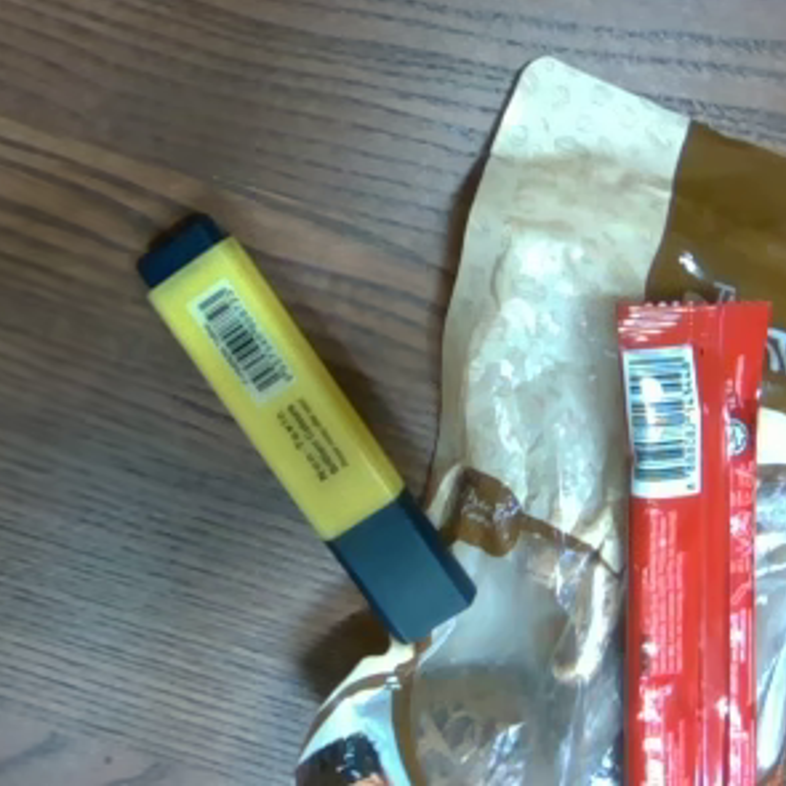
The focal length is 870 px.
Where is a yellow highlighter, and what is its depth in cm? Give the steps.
Pixel: (219, 307)
Endpoints: (169, 236), (443, 620)
Span in pixels = sqrt((443 - 169)**2 + (620 - 236)**2) = 472 px
Actual span ~ 11.6 cm
Distance = focal length * actual span / span in pixels = 870 * 11.6 / 472 = 21.4 cm
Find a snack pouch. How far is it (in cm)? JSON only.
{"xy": [635, 209], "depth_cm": 20.2}
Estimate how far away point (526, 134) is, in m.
0.21
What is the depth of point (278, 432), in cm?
20.7
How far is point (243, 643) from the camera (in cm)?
24.0
